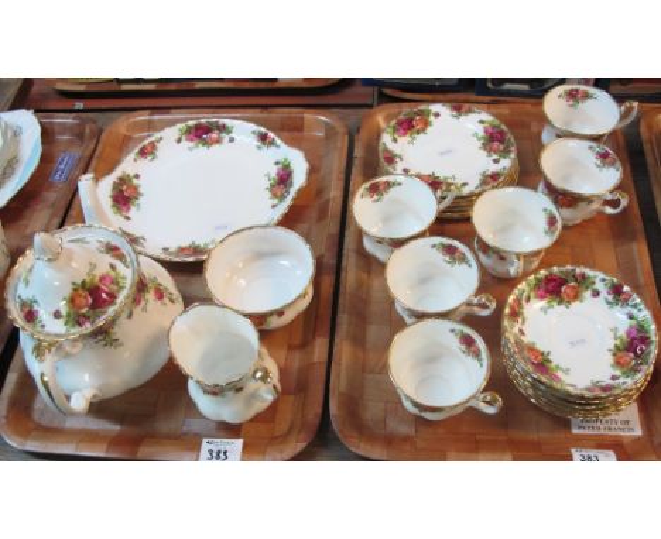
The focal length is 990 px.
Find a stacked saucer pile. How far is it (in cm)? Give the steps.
Pixel: (578, 342)
Opposite edges: (510, 295), (644, 387)
Apparent size = √((644 - 510)² + (387 - 295)²) = 163 px
Actual size ≈ 14.6 cm
Depth = focal length × actual size / apparent size = 990 × 14.6 / 163 = 88.7 cm
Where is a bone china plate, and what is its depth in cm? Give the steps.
Pixel: (199, 186)
Opposite edges: (100, 217), (304, 158)
Apparent size = √((304 - 100)² + (217 - 158)²) = 212 px
Actual size ≈ 22.0 cm
Depth = focal length × actual size / apparent size = 990 × 22.0 / 212 = 102.7 cm
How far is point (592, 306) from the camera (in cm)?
91.3
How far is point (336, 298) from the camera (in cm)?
95.6
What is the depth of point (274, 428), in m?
0.87
